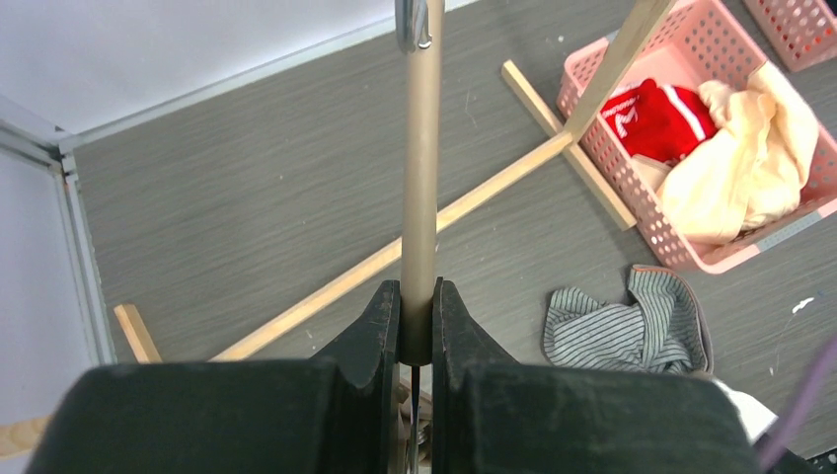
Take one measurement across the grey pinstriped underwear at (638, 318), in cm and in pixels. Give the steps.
True span ≈ 18.9 cm
Endpoints: (547, 315), (704, 321)
Span in the image = sqrt((704 - 547)^2 + (321 - 315)^2) = 157 px
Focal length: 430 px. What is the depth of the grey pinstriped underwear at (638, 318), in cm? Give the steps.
Distance from the camera = focal length * true span / span in the image = 430 * 18.9 / 157 = 51.8 cm
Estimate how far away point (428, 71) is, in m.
0.118
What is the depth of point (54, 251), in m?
0.588
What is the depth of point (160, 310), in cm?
55.1
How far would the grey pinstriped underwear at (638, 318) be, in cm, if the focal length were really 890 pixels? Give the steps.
Distance from the camera = focal length * true span / span in the image = 890 * 18.9 / 157 = 107.1 cm
